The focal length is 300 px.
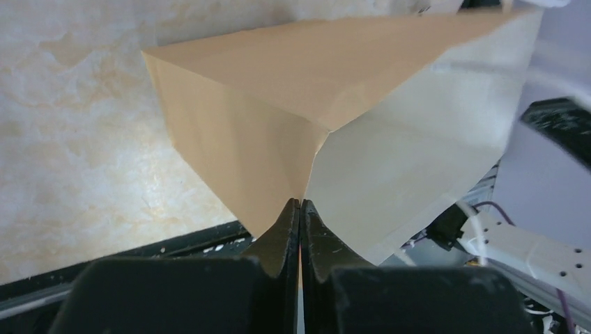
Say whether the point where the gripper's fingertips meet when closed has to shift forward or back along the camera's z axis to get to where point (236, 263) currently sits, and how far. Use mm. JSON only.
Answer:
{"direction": "back", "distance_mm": 116}

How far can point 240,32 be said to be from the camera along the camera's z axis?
0.373 metres

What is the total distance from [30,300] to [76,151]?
0.189m

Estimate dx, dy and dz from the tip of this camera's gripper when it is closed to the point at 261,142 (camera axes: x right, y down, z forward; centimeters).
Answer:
(-2.1, -3.2, 1.5)

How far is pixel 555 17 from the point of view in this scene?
610mm

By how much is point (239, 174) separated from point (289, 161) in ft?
0.204

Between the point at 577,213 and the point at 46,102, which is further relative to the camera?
the point at 577,213

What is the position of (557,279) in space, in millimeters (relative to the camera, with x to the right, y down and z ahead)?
(317, 139, 367)

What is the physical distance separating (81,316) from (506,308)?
0.140 ft

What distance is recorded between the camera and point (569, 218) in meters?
0.663

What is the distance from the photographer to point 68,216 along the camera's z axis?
1.138 feet

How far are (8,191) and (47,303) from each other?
0.147 metres

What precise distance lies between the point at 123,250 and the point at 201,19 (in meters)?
0.308

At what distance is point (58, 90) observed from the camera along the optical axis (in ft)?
1.012

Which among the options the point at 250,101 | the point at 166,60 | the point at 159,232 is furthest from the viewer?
the point at 159,232

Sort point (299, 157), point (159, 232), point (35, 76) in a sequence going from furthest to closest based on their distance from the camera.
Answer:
point (159, 232), point (35, 76), point (299, 157)

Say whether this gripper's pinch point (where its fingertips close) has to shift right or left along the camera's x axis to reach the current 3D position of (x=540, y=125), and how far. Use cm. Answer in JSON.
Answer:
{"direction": "right", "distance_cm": 16.3}

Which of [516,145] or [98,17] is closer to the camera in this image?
[98,17]

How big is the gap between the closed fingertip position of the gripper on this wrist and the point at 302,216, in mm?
30

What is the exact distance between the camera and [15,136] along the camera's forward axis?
0.303 metres

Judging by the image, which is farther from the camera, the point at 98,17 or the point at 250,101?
the point at 98,17

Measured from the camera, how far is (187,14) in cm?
34.4

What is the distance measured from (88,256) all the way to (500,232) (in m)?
0.574

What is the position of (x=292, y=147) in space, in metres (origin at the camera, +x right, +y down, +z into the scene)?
(-0.004, -0.009, 0.143)

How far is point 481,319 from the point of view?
29 mm

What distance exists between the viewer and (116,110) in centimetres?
33.8

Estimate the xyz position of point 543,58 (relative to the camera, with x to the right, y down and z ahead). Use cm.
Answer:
(52.3, -23.5, 63.9)
